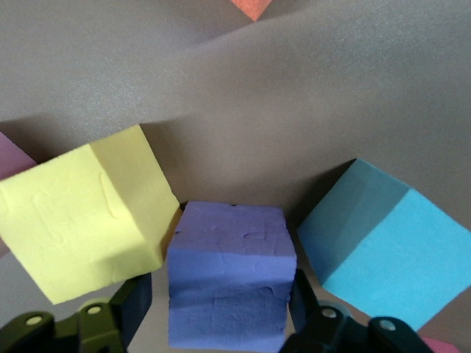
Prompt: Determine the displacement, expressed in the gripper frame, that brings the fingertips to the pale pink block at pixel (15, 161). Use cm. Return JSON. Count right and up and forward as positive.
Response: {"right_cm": -11.8, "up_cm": 7.3, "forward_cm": 0.5}

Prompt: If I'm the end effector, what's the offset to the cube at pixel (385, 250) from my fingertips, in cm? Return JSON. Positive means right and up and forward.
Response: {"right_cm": 7.7, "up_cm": 3.3, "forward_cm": -3.3}

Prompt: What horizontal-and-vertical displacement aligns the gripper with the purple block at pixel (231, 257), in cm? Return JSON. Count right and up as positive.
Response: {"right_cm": 0.7, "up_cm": 3.0}

